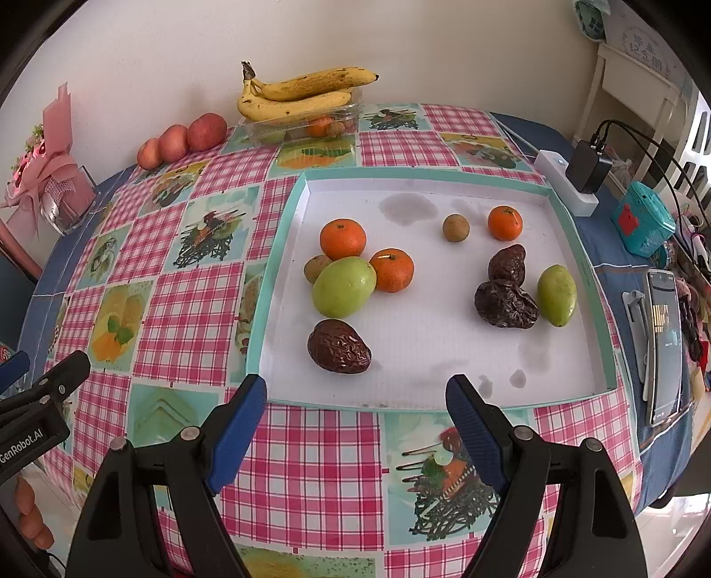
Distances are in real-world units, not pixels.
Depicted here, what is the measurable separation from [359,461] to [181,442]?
13.5cm

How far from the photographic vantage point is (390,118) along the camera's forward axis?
0.39 m

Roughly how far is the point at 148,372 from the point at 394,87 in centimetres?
58.0

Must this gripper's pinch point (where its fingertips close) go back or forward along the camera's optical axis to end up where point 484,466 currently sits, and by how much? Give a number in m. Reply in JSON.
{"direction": "back", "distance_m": 0.061}

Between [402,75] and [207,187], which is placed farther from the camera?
[402,75]

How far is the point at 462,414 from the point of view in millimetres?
91

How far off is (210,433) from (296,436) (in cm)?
12.2

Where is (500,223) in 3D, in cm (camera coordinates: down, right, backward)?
(-7.7, 13.7, -22.3)

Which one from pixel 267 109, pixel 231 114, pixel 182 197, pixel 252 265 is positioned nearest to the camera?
pixel 252 265

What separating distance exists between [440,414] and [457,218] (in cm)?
16.9

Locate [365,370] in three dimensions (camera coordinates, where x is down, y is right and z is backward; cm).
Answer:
(4.5, 0.7, -18.6)

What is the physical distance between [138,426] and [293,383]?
0.560ft

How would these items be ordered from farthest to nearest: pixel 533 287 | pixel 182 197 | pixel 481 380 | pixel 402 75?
pixel 402 75
pixel 182 197
pixel 533 287
pixel 481 380

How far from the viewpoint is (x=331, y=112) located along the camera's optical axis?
0.30 meters

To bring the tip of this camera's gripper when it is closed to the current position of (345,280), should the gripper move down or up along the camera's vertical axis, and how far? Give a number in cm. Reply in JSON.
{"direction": "up", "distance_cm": 5.4}

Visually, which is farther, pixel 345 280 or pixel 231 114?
pixel 231 114

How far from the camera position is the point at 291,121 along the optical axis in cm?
31.4

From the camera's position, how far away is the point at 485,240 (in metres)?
0.24

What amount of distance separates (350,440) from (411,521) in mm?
76

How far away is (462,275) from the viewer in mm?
225

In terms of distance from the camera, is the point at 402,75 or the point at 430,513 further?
the point at 402,75

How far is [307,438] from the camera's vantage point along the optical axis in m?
0.18

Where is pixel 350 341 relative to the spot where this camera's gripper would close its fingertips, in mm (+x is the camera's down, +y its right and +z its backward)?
(-13, -4, -51)

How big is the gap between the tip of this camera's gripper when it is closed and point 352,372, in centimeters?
5.5

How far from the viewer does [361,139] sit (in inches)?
13.58

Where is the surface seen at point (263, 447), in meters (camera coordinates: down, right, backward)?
(0.105, -0.068, -0.175)

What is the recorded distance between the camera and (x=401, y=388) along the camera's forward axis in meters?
0.19
